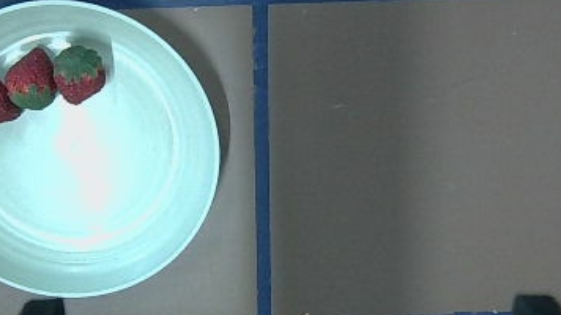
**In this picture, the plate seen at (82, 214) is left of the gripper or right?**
left

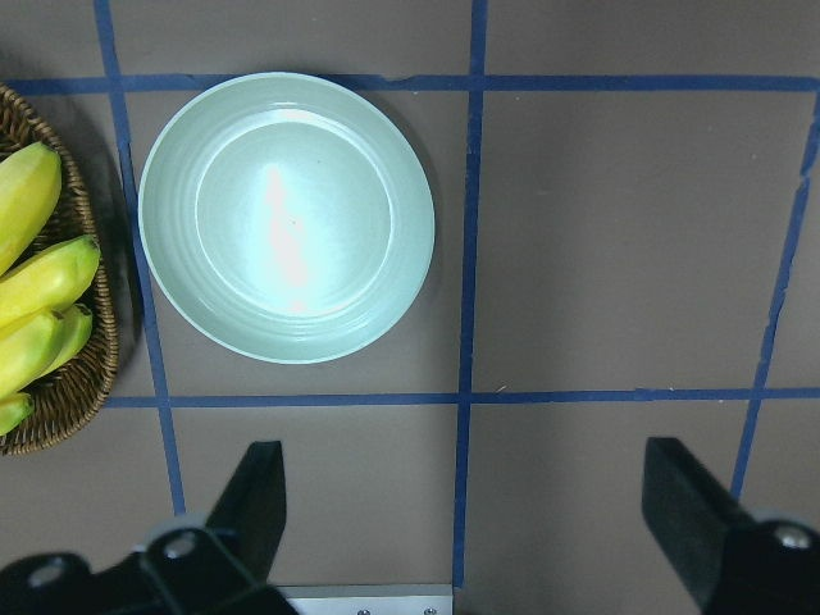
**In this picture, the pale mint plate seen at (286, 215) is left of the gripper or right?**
left

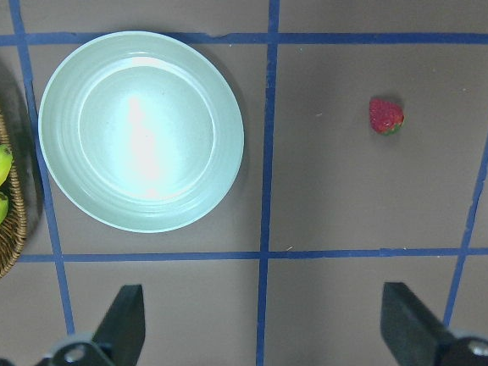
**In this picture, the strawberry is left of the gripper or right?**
right

